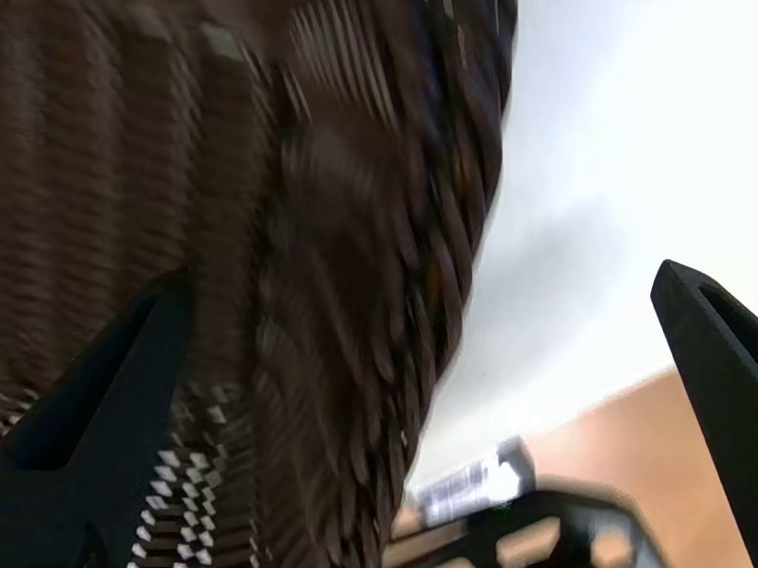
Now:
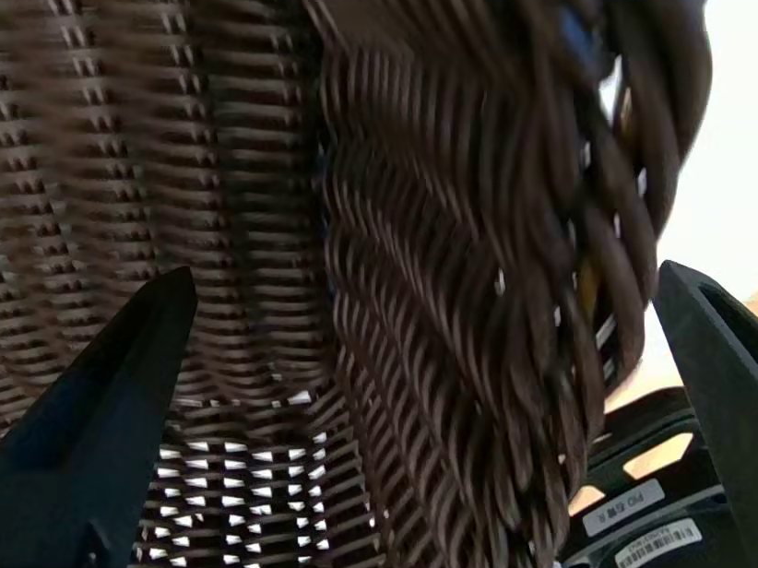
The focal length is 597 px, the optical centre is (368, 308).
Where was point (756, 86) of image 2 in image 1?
[622, 225]
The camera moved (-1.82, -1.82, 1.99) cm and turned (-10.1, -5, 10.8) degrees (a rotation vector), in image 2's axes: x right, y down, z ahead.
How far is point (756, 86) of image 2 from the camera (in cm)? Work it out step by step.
In image 1: (622, 225)
Lens distortion: small
With the camera's turn undone = (622, 225) rotated by (10.1, 5, -10.8) degrees = (668, 52)
Parallax in x = 668 - 756 = -88 px
Pixels from centre = 668 - 368 = 300 px
Depth = (focal length · move right - pixels from centre · move ahead) / parallax = (597 · (-1.82) - 300 · 1.99) / (-88) = (-1086.54 - 597) / (-88) = -1683.54 / (-88) = 19.1 cm
